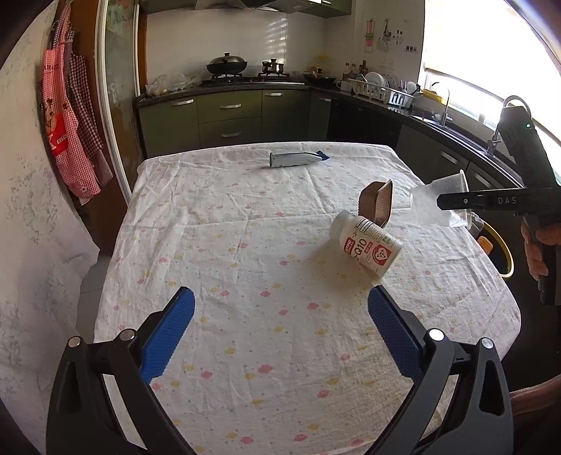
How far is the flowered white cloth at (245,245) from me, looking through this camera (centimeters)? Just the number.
25.3
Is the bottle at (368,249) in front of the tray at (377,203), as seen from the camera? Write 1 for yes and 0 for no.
1
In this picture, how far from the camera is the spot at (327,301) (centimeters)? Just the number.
20.3
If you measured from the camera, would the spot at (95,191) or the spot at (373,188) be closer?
spot at (373,188)
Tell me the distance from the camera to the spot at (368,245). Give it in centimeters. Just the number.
21.1
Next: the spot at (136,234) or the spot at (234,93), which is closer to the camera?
spot at (136,234)
